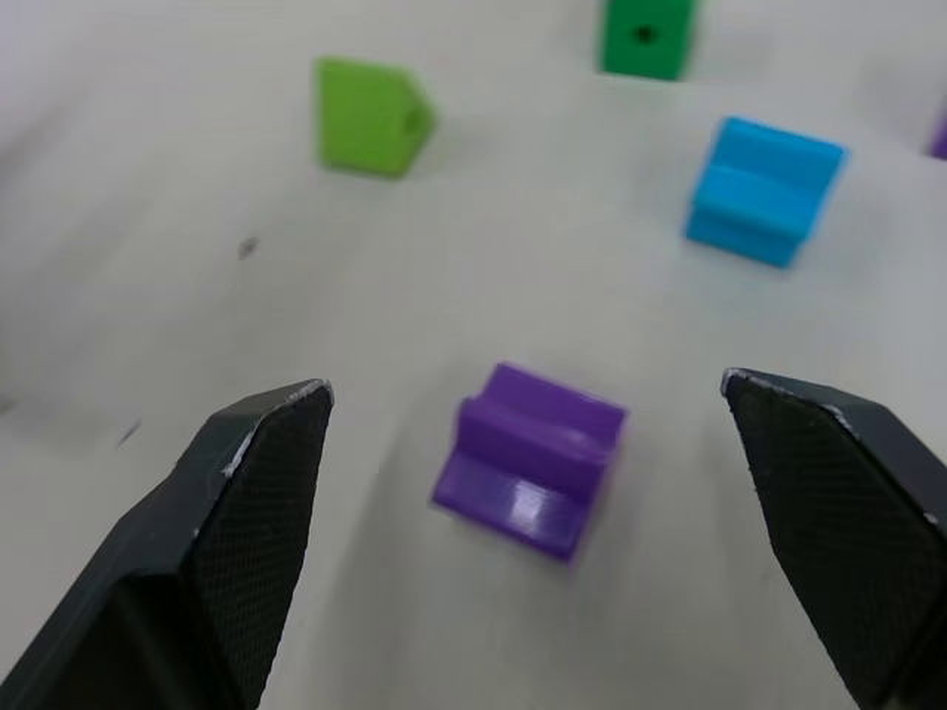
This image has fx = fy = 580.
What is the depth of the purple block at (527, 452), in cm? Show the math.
Actual size ~ 3.1 cm
Edge pixels: (497, 528), (556, 384)
Apparent size = sqrt((556 - 497)**2 + (528 - 384)**2) = 156 px
Depth = focal length * actual size / apparent size = 580 * 3.1 / 156 = 11.5 cm
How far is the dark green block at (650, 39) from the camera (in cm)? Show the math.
Actual size ~ 2.7 cm
Edge pixels: (602, 39), (690, 39)
Apparent size = 690 - 602 = 88 px
Depth = focal length * actual size / apparent size = 580 * 2.7 / 88 = 17.8 cm
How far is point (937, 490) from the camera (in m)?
0.06
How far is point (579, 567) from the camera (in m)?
0.11
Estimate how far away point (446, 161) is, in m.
0.18
